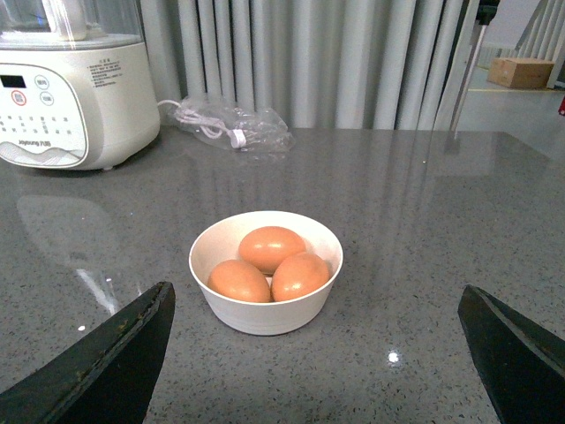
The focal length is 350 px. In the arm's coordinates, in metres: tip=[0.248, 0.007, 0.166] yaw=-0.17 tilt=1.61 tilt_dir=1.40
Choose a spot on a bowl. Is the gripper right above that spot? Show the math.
Bowl: pixel (274, 318)
Spot straight below the gripper: below the image
Offset right in the image ≈ -0.016 m
Offset up in the image ≈ 0.102 m
Image right, in the arm's axes = (cos(yaw), sin(yaw)) = (cos(-0.17), sin(-0.17)) = (0.986, -0.169)
Image up, in the arm's axes = (-sin(yaw), cos(yaw)) = (0.169, 0.986)
Move = offset right × image right + offset up × image up = -0.016 × (0.986, -0.169) + 0.102 × (0.169, 0.986) = (0.001, 0.103) m
Goal = tip + move = (0.248, 0.007) + (0.001, 0.103) = (0.249, 0.110) m
Length of the move = √(0.001² + 0.103²) = 0.103 m
Lined up (within 0.02 m)? 0.103 ≥ 0.02, so no
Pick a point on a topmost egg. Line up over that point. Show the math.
Topmost egg: pixel (267, 245)
Spot straight below the gripper: below the image
Offset right in the image ≈ -0.023 m
Offset up in the image ≈ 0.170 m
Image right, in the arm's axes = (cos(yaw), sin(yaw)) = (cos(-0.17), sin(-0.17)) = (0.986, -0.169)
Image up, in the arm's axes = (-sin(yaw), cos(yaw)) = (0.169, 0.986)
Move = offset right × image right + offset up × image up = -0.023 × (0.986, -0.169) + 0.170 × (0.169, 0.986) = (0.006, 0.172) m
Goal = tip + move = (0.248, 0.007) + (0.006, 0.172) = (0.254, 0.179) m
Length of the move = √(0.006² + 0.172²) = 0.172 m
Lined up already (within 0.02 m)? 0.172 ≥ 0.02, so no
